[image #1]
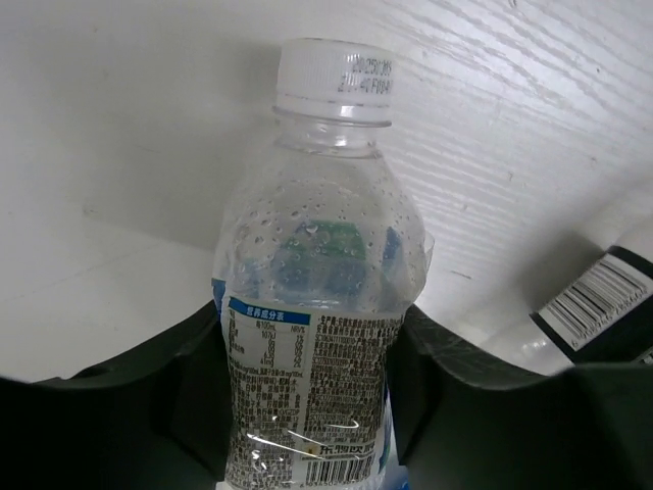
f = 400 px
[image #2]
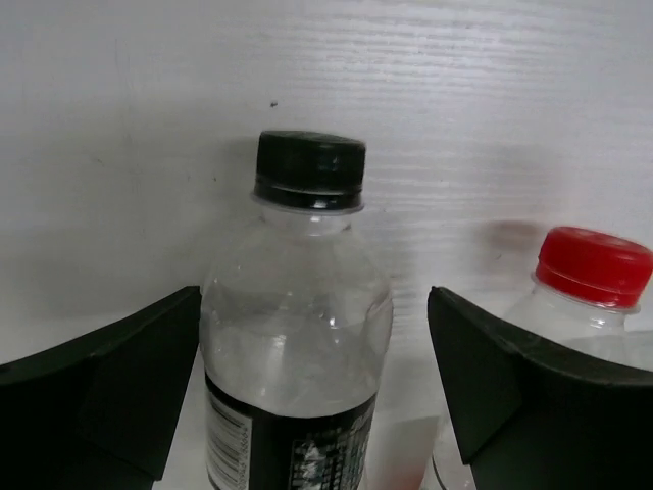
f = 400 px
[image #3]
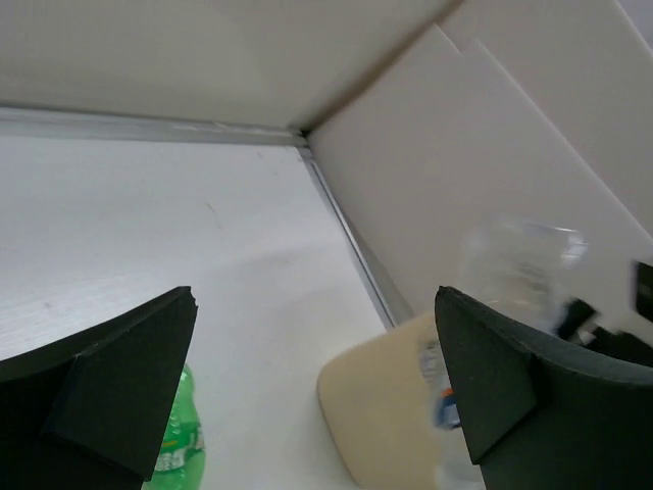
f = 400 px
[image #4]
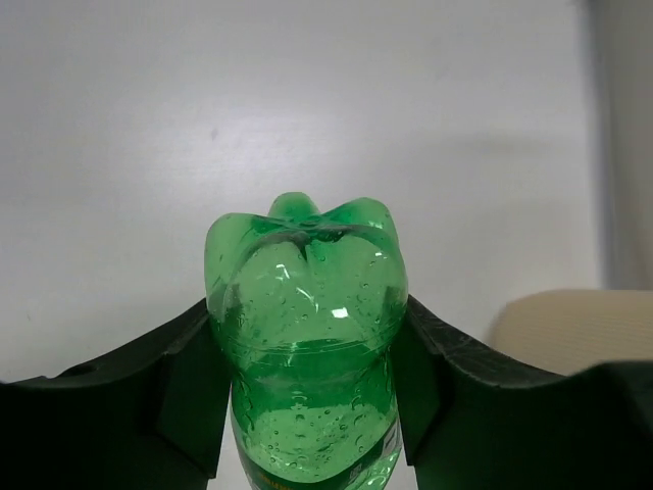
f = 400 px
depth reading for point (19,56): 25.0 centimeters
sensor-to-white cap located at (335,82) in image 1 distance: 9.9 centimeters
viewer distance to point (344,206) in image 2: 11.7 centimeters
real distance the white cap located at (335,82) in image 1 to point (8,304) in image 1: 17.3 centimeters
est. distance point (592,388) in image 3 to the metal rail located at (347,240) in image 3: 74.6 centimeters
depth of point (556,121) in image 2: 14.7 centimeters
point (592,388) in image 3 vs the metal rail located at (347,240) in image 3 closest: point (592,388) in image 3
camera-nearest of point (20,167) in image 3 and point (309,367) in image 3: point (20,167) in image 3
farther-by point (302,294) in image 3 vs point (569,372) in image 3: 58.8 centimeters
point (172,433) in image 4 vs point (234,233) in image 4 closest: point (172,433) in image 4
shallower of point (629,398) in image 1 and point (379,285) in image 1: point (629,398) in image 1
